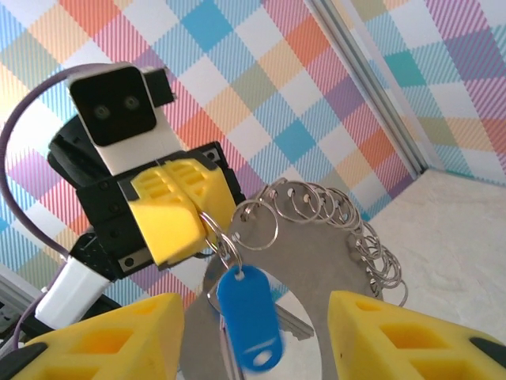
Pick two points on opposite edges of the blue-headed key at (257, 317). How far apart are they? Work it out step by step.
Actual size ≈ 2.2 cm
Edges: (226, 325), (277, 312)
Size in the image = sqrt((277 - 226)^2 + (325 - 312)^2) = 53 px
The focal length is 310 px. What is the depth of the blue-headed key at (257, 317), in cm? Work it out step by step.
Depth = focal length * actual size / size in the image = 310 * 2.2 / 53 = 12.9 cm
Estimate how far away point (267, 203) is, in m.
0.152
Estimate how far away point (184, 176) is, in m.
0.167
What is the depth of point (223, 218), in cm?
15.3
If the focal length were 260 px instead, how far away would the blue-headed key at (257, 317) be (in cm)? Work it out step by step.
Depth = focal length * actual size / size in the image = 260 * 2.2 / 53 = 10.8 cm
